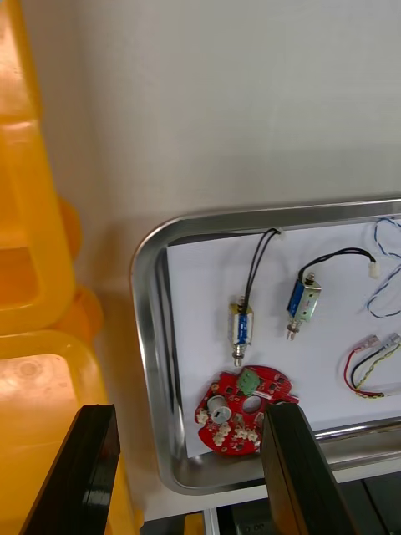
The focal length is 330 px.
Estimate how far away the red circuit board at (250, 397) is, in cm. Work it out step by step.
Actual span ≈ 8.9 cm
Edge pixels: (210, 447), (273, 369)
Span in the image = √((273 − 210)² + (447 − 369)²) = 100 px
Distance from the camera = focal length × actual span / span in the image = 330 × 8.9 / 100 = 29.4 cm
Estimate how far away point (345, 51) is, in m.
0.19
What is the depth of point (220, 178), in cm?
21.0
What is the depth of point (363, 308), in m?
0.27
